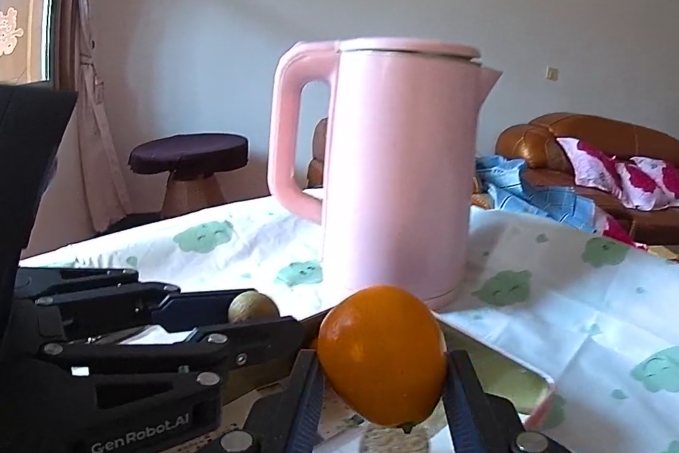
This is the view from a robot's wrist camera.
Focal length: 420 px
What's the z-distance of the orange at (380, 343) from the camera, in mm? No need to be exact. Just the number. 105
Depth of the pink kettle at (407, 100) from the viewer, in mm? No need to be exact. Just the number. 294
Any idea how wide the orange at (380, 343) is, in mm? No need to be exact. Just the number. 33
